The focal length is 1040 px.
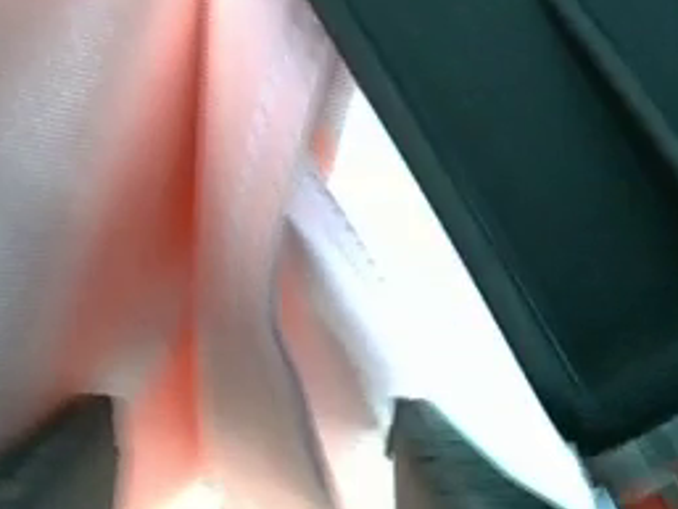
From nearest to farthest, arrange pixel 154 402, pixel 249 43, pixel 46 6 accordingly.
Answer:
pixel 46 6, pixel 249 43, pixel 154 402

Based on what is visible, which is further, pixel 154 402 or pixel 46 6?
pixel 154 402

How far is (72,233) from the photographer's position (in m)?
0.128

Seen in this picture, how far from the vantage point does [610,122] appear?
0.107 m

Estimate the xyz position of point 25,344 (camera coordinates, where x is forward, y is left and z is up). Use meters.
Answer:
(0.127, 0.039, -0.011)

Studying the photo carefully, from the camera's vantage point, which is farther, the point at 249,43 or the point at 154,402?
the point at 154,402

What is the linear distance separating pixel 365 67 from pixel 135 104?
3.3 centimetres

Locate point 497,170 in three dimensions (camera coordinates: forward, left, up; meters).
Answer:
(0.108, -0.016, 0.009)

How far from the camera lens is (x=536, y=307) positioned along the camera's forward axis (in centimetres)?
10.3

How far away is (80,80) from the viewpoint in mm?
118

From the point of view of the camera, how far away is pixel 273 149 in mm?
137

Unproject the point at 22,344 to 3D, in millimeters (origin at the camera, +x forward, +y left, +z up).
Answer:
(126, 39, -11)

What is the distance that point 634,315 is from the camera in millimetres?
101

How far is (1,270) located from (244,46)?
0.141 feet

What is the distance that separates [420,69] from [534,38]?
12 millimetres

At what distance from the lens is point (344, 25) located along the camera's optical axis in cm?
11.4

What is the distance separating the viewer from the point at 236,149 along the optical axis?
0.457ft

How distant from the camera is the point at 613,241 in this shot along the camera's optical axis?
104mm

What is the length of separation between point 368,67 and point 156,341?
0.060 m

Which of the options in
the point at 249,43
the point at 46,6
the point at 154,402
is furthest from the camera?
the point at 154,402

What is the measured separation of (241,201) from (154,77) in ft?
0.071
